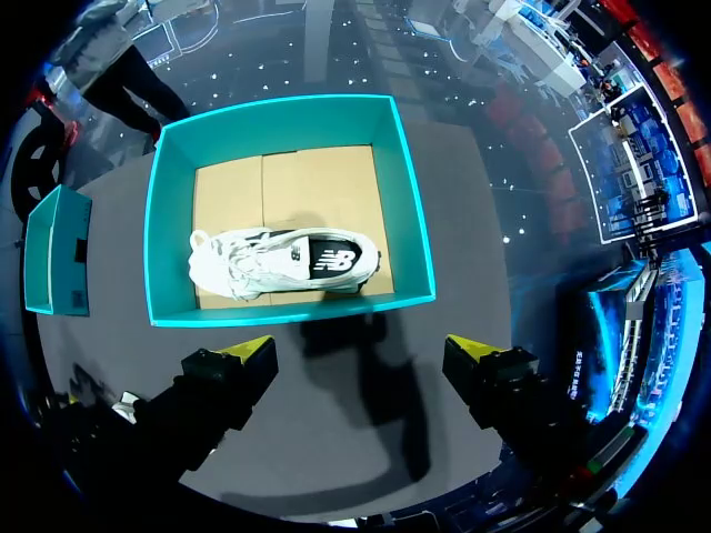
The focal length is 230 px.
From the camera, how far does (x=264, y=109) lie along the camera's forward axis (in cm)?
27.7

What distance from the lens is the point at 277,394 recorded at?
1.130 feet

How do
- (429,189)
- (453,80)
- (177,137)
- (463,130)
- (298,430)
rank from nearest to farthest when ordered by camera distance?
(177,137) < (298,430) < (429,189) < (463,130) < (453,80)

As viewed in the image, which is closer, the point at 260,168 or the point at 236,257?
the point at 236,257

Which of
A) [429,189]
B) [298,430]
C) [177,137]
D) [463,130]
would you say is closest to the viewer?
[177,137]

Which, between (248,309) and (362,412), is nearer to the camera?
(248,309)

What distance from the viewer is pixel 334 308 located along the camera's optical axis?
263mm

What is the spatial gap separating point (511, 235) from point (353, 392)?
1.785 ft

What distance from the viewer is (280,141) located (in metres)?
0.361

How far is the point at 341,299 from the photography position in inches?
14.40

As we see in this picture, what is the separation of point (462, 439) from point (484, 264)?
415 millimetres

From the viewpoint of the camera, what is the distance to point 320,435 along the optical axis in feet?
1.130

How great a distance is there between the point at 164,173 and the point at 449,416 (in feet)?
2.278

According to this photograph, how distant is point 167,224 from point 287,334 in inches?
10.50

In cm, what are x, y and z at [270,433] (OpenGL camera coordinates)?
(-17.1, -33.7, -32.8)

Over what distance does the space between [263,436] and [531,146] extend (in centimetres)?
110.9

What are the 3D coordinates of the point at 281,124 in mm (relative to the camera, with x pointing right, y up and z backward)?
(-126, 210, -320)

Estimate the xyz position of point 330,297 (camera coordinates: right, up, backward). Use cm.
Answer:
(-4.9, -6.6, -37.5)

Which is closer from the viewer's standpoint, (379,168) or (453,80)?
(379,168)

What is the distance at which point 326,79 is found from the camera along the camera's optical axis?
0.450 m

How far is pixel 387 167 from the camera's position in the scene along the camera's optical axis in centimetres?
36.1

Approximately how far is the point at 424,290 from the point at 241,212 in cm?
32.4

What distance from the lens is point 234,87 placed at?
0.403 meters
